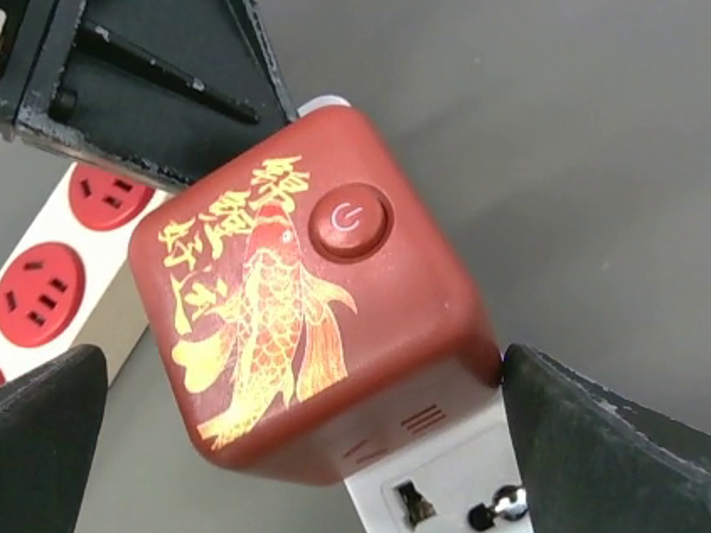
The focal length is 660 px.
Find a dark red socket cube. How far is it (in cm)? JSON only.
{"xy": [317, 316], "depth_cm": 11.3}
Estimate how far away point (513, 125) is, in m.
0.210
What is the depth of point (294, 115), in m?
0.167
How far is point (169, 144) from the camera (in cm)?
15.3
